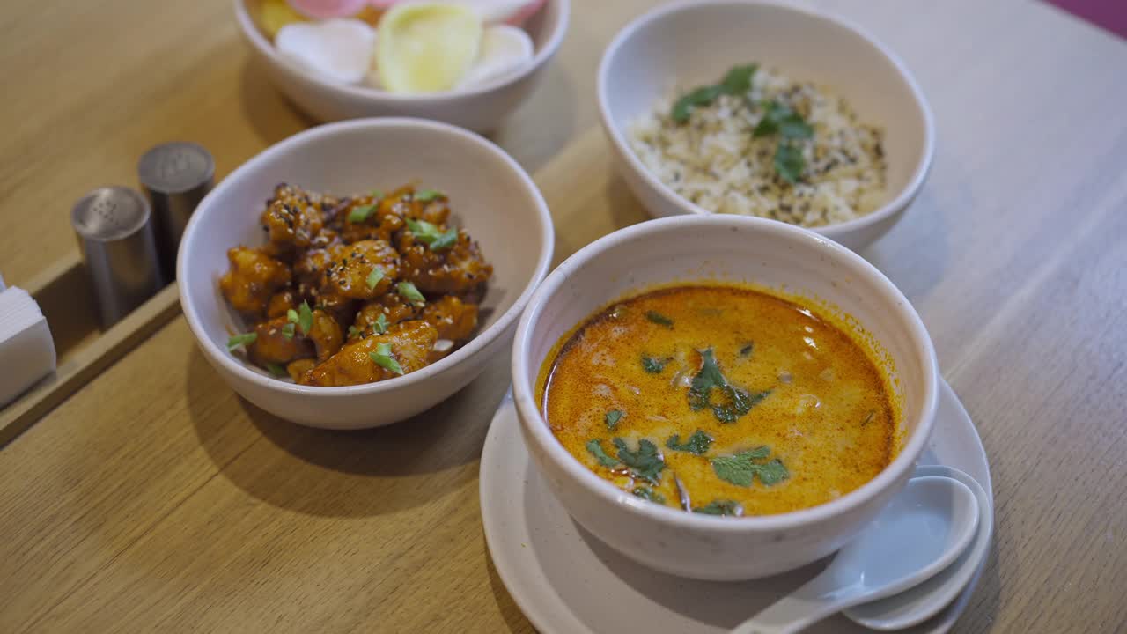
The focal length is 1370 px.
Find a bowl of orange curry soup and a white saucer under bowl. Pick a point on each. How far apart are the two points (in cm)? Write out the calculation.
Bowl of orange curry soup: pixel (723, 392), depth ≈ 51.2 cm
White saucer under bowl: pixel (634, 589), depth ≈ 49.0 cm
Difference in the image plane ≈ 7.7 cm
Depth difference = 51.2 − 49.0 = 2.2 cm
Distance = √(difference in the image plane² + depth difference²) = √(7.7² + 2.2²) = 8.0 cm
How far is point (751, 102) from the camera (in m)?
0.700
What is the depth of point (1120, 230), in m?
0.660
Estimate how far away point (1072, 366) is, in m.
0.597
